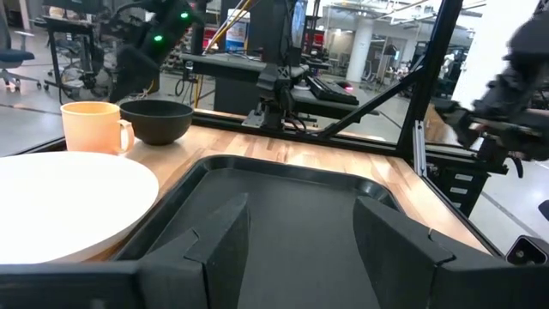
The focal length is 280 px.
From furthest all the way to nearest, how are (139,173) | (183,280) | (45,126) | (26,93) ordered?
(26,93) → (45,126) → (139,173) → (183,280)

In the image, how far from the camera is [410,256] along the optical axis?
68 mm

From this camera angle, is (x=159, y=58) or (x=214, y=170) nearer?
(x=159, y=58)

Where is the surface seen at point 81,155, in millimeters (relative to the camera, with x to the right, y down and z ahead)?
(-324, -2, 454)

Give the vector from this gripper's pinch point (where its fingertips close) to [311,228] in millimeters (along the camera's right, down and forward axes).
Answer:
(44, 92, 321)

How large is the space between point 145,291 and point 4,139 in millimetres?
3143

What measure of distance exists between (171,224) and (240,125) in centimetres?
48.8

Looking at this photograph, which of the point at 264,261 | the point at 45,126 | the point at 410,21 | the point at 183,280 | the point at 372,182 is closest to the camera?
the point at 183,280

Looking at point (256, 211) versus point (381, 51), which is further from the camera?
point (381, 51)

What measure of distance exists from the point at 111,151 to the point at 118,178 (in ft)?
0.47

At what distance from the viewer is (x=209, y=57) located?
1.29m

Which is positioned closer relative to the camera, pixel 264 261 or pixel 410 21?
pixel 264 261

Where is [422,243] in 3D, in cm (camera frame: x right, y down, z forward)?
(3.5, 2.1, 6.6)

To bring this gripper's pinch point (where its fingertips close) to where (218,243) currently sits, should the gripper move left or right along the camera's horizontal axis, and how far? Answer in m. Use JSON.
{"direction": "left", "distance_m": 0.024}

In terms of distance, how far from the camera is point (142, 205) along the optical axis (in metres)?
0.35

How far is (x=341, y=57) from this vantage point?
14.864ft

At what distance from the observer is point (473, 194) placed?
843 millimetres

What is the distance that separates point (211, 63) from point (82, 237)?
1113 mm

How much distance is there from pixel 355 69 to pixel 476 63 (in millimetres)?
1652

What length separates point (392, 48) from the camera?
437.3 centimetres

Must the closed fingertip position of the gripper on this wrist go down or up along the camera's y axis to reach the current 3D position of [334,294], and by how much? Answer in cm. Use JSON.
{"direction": "down", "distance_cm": 14.0}

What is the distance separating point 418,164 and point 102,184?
69.9cm

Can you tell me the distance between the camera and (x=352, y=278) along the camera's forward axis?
34.5cm

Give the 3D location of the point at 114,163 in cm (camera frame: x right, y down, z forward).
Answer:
(-26.0, 1.1, 44.1)

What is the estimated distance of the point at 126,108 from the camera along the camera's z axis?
2.153 ft

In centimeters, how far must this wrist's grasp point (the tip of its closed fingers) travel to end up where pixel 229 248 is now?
4.2

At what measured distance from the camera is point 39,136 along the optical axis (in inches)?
93.41
